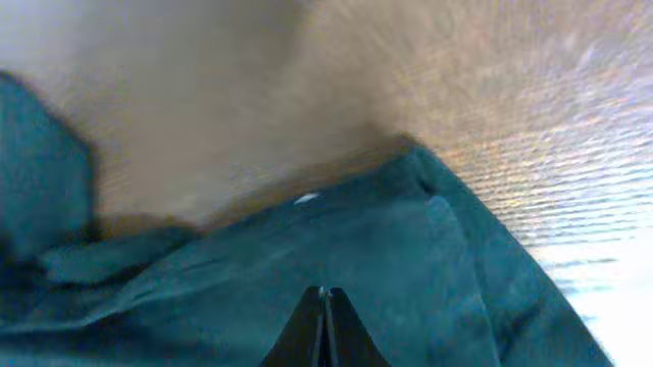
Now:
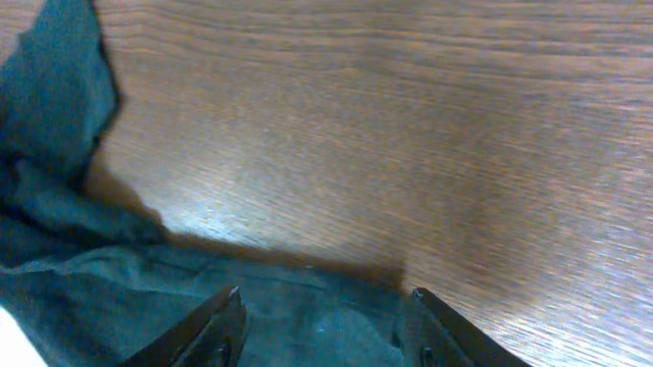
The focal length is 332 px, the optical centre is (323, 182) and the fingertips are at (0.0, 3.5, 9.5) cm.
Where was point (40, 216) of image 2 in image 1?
[83, 278]
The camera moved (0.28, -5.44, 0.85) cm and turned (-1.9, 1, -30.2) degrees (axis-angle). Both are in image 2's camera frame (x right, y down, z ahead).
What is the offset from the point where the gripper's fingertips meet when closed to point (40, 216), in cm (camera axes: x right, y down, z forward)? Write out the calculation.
Same point in image 1: (83, 278)
Lens distortion: small
Corrected for the turn = (83, 278) rotated by (1.9, -1, 30.2) degrees = (62, 132)
Disparity in y = 132 - 216 = -84 px
Pixels from centre = 132 - 182 = -50 px
Depth = (focal length * move down - pixels from centre * move ahead) / disparity = (332 * (-5.44) - (-50) * 0.85) / (-84) = (-1806.08 - (-42.5)) / (-84) = -1763.58 / (-84) = 21.0 cm
Right of the camera: about -18.1 cm
Down from the camera: about 2.2 cm
From the fingertips = (right, down, depth) - fingertips = (-18.1, 2.2, 21.0) - (0.0, 3.5, 9.5) = (-18.1, -1.3, 11.5) cm
Between the fingers? no
